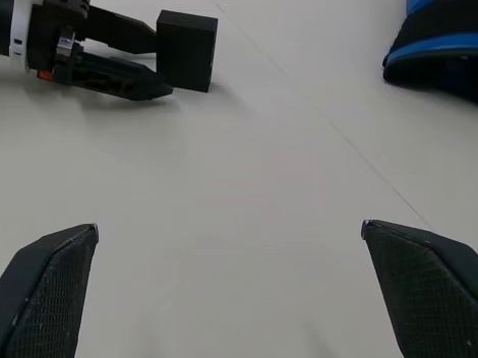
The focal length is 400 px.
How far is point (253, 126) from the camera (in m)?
0.310
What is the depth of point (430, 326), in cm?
7.5
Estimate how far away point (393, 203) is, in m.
0.268
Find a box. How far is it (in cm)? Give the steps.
Position in the image: (188, 49)
Endpoints: (179, 87), (189, 13)
Apparent size = sqrt((189 - 179)**2 + (87 - 13)**2) = 75 px
Real size ~ 5.5 cm
Distance = focal length * real size / apparent size = 400 * 5.5 / 75 = 29.3 cm
